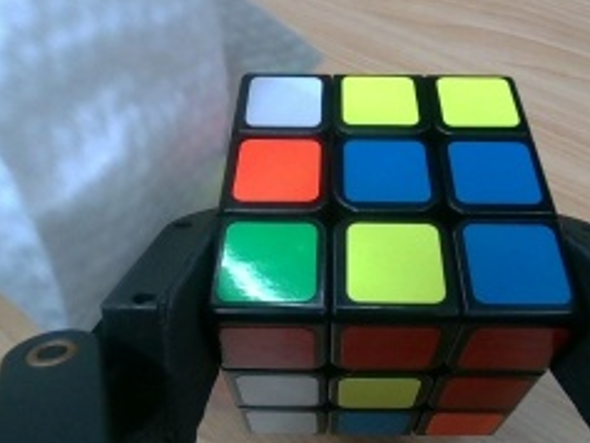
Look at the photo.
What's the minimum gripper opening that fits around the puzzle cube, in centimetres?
4.8cm
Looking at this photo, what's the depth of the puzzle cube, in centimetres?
6.9cm
